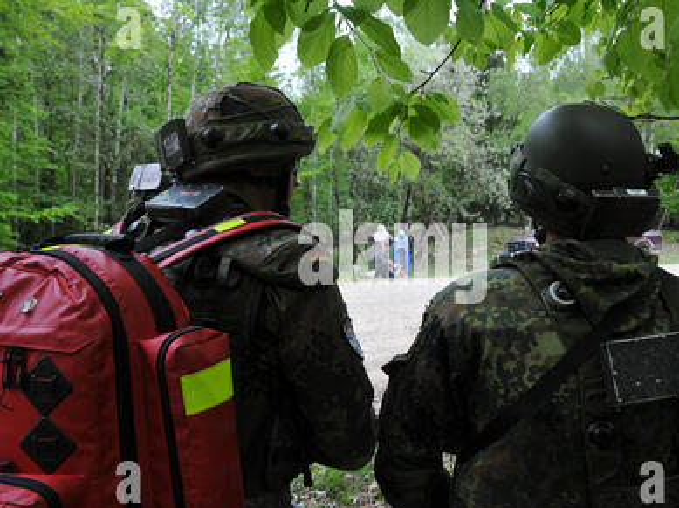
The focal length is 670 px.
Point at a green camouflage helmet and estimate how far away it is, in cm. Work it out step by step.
Location: (245, 131)
Edges: (189, 135), (313, 128)
Apparent span = √((313 − 189)² + (135 − 128)²) = 124 px
Physical span ≈ 24.6 cm
Depth = focal length × physical span ÷ apparent span = 670 × 24.6 ÷ 124 = 132.9 cm
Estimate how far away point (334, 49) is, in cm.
109.1
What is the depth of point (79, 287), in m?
0.95
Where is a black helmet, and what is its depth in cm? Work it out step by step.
Location: (589, 173)
Edges: (512, 157), (658, 192)
Apparent span = √((658 − 512)² + (192 − 157)²) = 150 px
Physical span ≈ 26.8 cm
Depth = focal length × physical span ÷ apparent span = 670 × 26.8 ÷ 150 = 119.7 cm
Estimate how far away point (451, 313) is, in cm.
112.5
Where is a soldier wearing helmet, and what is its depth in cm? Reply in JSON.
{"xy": [262, 292], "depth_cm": 116.2}
